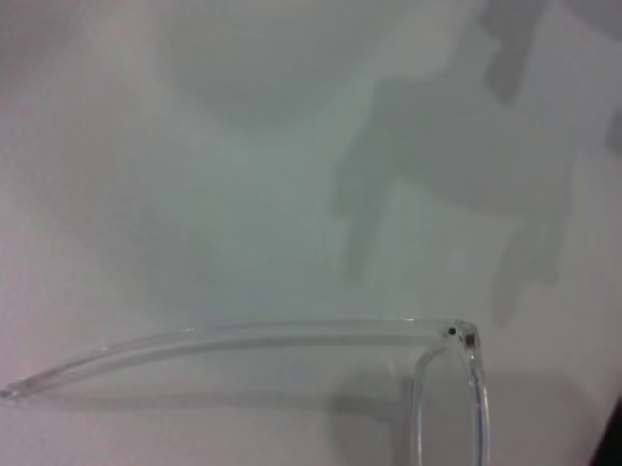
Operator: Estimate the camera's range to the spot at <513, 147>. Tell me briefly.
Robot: The z-distance from the camera to the spot at <513, 147> is 25.3 cm.
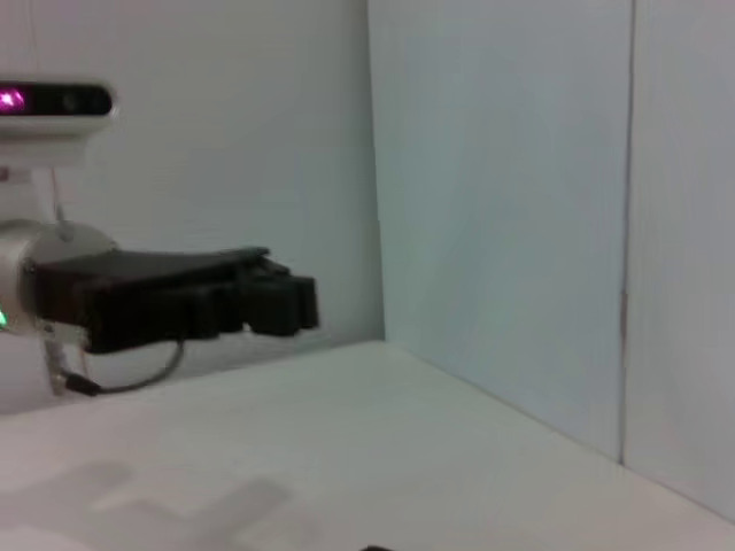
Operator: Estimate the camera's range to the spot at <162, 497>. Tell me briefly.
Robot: The z-distance from the camera to the spot at <162, 497> is 56.8 cm.
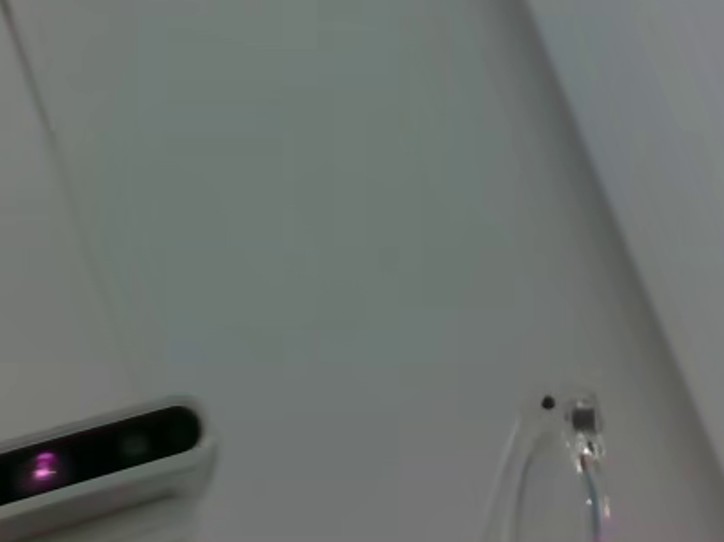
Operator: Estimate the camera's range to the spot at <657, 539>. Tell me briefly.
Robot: The z-distance from the camera to the spot at <657, 539> is 79.8 cm.
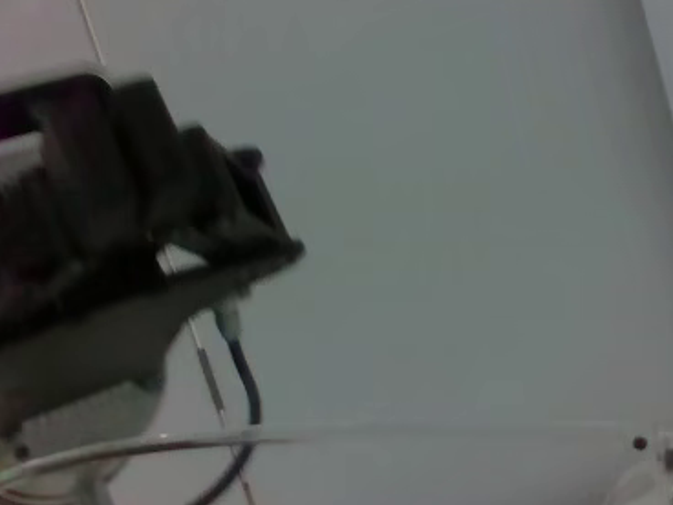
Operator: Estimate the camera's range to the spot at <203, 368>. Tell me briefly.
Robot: The z-distance from the camera to the spot at <203, 368> is 73.6 cm.
